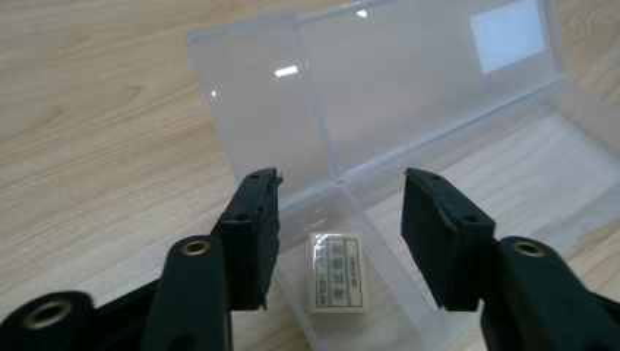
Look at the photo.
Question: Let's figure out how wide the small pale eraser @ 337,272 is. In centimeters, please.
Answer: My estimate is 2.4 centimeters.

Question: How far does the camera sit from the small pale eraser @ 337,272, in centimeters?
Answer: It's roughly 13.8 centimeters from the lens.

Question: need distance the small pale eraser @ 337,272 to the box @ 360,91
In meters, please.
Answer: I'd say 0.081 meters.

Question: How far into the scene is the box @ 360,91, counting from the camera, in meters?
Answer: Depth: 0.143 meters.

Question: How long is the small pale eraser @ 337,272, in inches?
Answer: It's about 1.3 inches long.

